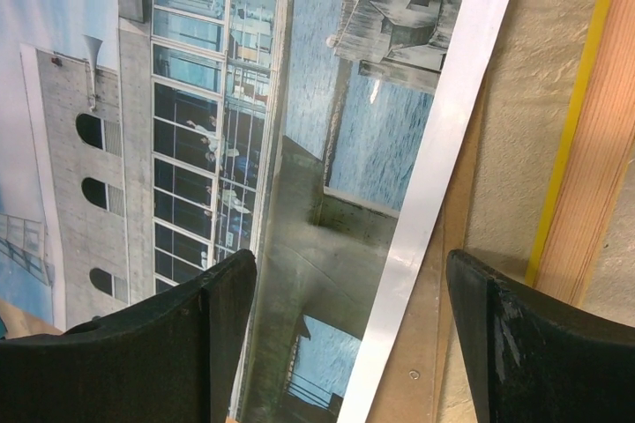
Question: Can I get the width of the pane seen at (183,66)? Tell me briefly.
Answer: The width across the pane seen at (183,66) works out to 0.5 in.

